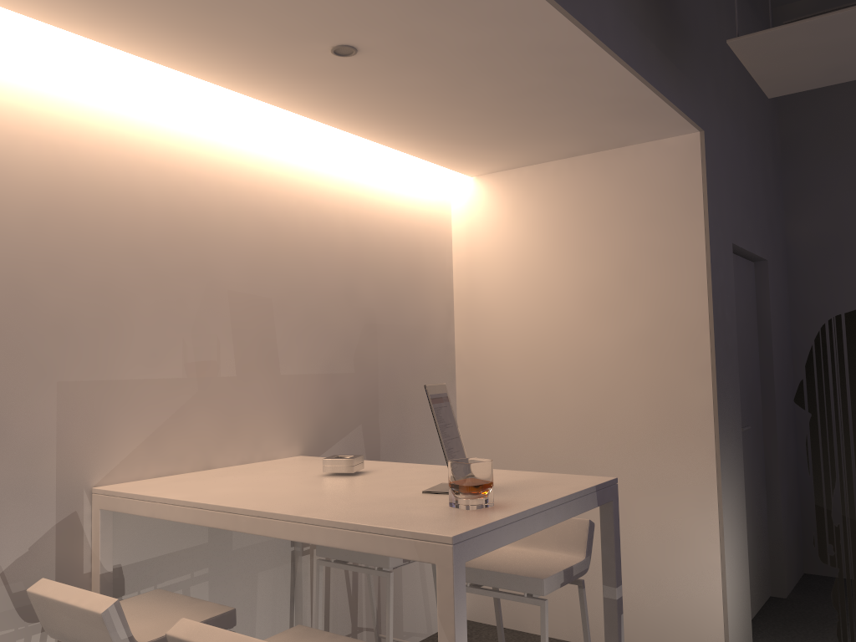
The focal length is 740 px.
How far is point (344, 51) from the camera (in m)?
2.619
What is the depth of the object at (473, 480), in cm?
205.3
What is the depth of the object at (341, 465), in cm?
275.4
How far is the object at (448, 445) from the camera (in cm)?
234.4
